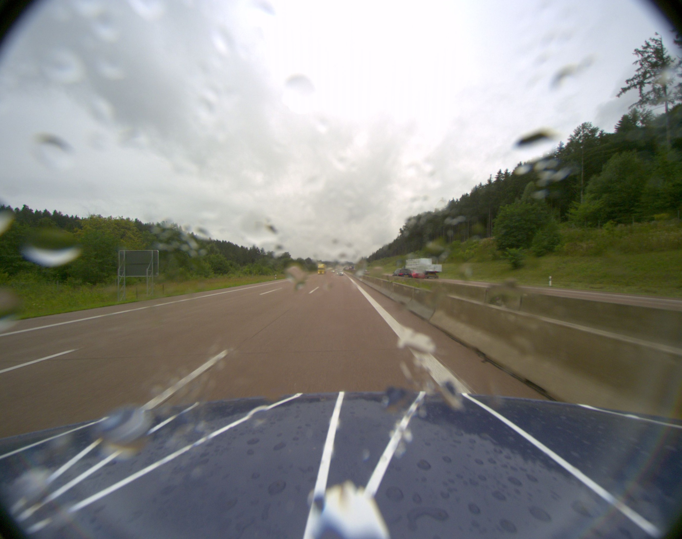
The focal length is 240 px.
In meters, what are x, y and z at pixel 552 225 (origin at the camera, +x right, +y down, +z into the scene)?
(32.99, -7.24, 37.51)

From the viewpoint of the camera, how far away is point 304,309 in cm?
1028

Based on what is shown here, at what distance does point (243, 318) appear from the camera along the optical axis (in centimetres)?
879

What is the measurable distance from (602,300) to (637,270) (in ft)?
56.5

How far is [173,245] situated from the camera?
57.2 metres

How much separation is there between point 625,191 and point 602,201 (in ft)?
9.09

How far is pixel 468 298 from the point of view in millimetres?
9004

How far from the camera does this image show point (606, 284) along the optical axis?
74.5ft

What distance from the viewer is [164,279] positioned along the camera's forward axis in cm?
3810

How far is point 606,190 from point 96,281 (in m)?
81.6

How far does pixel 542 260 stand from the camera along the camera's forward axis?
3621cm

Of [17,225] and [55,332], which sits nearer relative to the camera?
[55,332]

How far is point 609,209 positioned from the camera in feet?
124

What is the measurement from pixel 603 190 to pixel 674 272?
30.3 meters

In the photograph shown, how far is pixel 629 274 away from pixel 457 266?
37.8 metres

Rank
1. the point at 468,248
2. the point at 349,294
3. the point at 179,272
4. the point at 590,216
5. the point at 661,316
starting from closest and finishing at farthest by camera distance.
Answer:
the point at 661,316
the point at 349,294
the point at 179,272
the point at 590,216
the point at 468,248

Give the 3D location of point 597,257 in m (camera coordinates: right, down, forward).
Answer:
(30.66, -1.76, 28.74)

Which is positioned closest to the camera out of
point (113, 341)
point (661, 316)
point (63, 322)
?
point (113, 341)

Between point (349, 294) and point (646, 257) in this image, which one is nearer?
point (349, 294)

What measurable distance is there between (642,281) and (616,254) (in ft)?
28.9

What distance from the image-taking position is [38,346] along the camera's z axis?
609cm

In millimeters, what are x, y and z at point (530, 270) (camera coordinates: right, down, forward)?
(27616, -288, 35191)
